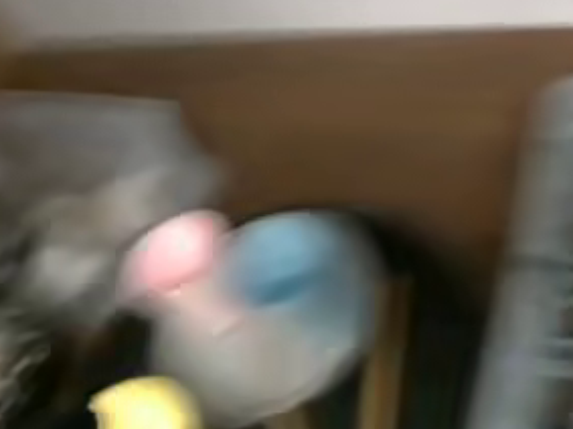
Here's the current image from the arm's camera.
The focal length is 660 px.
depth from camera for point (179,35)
0.918 meters

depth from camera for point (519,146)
0.559 meters

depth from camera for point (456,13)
0.663 meters

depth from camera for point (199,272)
0.515 meters

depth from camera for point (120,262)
0.664 meters

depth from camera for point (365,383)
0.490 meters

